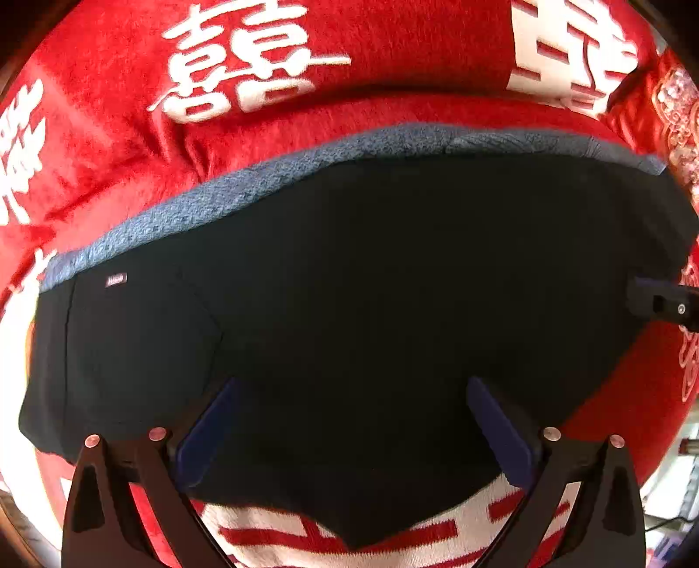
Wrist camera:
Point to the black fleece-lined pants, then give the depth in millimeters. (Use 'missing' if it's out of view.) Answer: [371, 284], 118 millimetres
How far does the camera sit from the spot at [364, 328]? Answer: 114 millimetres
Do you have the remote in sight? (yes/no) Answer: No
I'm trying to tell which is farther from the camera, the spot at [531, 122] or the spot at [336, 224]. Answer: The spot at [531, 122]
